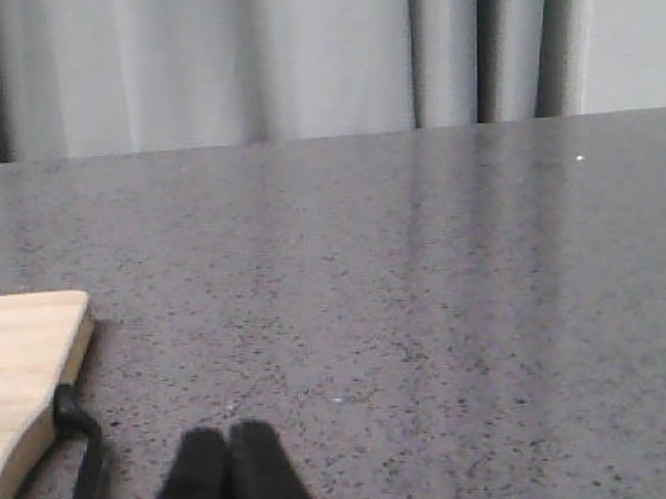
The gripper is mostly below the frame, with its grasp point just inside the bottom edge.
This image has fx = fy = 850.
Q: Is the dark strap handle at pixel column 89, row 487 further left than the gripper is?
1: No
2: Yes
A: 2
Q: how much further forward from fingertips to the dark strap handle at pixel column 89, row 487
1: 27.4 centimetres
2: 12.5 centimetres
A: 2
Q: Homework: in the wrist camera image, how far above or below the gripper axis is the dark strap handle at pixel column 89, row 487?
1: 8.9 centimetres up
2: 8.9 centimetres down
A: 2
